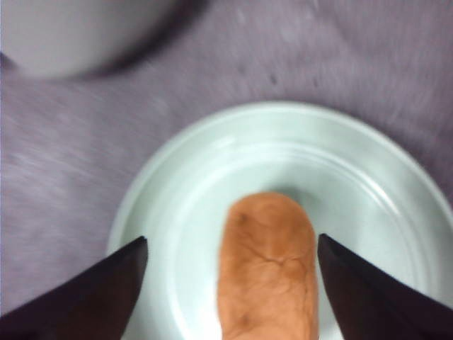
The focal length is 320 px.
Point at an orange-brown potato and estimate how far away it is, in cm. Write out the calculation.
Location: (267, 287)
Edges: (220, 266), (314, 266)
Apparent span = 314 - 220 = 94 px
Actual span ≈ 4.5 cm
Distance from the camera = focal length · actual span / apparent span = 320 · 4.5 / 94 = 15.3 cm
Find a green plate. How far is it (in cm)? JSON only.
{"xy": [364, 193], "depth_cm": 18.1}
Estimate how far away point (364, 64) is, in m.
0.20
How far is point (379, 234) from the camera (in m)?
0.18
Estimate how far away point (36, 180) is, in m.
0.27
